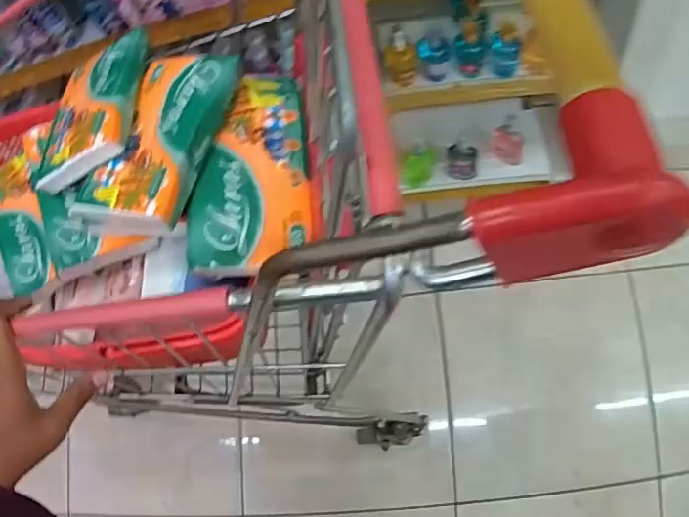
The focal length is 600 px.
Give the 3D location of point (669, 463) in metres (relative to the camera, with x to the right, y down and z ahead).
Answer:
(0.646, 0.364, 0.992)

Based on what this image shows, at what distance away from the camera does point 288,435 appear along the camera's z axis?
1.15 metres

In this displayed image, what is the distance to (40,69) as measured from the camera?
80.2 cm

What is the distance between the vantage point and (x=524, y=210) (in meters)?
0.18

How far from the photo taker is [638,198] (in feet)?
0.58

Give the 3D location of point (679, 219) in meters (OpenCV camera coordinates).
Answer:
(0.113, -0.017, 0.180)

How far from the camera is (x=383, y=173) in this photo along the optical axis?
264mm

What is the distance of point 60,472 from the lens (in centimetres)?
115.8

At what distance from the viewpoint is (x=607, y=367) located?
1085 mm

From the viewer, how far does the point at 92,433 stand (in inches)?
46.41

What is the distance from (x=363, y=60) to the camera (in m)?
0.29
